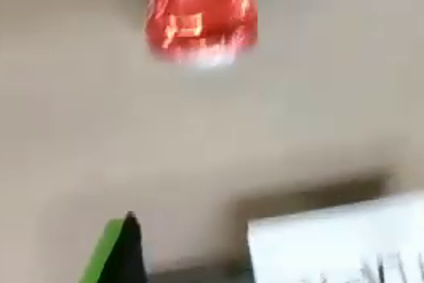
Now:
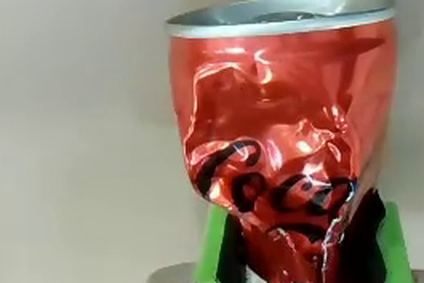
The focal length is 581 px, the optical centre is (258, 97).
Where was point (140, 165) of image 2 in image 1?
out of view
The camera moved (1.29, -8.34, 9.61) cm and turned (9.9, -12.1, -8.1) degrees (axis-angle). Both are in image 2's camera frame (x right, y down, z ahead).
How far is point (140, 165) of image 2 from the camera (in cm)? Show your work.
Same point in image 1: out of view, so can't triangulate
Depth by eye ~ 16.6 cm
